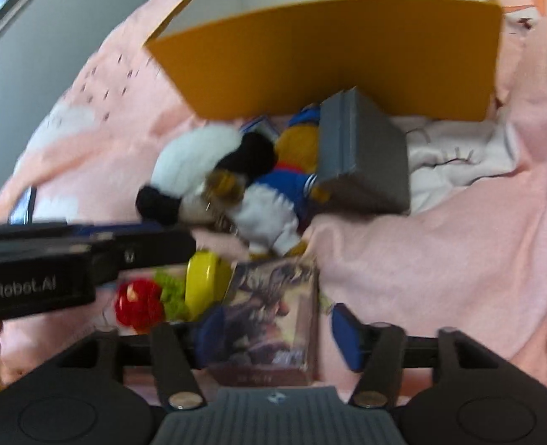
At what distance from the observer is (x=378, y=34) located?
0.601ft

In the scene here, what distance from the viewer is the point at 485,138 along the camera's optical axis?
218mm

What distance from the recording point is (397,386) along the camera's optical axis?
0.206ft

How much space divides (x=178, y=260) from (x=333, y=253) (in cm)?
9.9

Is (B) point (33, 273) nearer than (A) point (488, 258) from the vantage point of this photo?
Yes

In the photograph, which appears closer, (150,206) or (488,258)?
(488,258)

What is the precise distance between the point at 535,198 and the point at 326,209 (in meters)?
0.164

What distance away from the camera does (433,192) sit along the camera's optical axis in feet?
0.729

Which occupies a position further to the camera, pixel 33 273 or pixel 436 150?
pixel 436 150

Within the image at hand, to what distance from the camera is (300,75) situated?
0.794ft

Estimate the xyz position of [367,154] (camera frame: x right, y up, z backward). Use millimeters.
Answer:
(62, 45, -198)

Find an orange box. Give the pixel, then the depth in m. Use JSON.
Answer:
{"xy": [326, 56], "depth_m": 0.217}

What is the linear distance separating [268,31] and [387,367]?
23.0 cm

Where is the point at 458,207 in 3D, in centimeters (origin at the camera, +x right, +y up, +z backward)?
(12.8, 1.1, -19.1)

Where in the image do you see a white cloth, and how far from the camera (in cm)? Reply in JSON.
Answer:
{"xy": [459, 153], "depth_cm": 22.6}

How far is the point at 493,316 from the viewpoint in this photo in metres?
0.143

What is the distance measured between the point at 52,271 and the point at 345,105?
0.201m

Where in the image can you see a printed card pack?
[271, 322]

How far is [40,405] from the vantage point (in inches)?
1.64

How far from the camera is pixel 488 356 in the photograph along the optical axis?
0.207 feet

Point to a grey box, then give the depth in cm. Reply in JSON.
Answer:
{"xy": [360, 158], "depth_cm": 19.2}

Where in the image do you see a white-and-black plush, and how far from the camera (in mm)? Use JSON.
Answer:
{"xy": [191, 174], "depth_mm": 210}

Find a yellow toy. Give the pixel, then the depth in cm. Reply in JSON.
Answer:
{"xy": [204, 283], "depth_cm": 19.3}
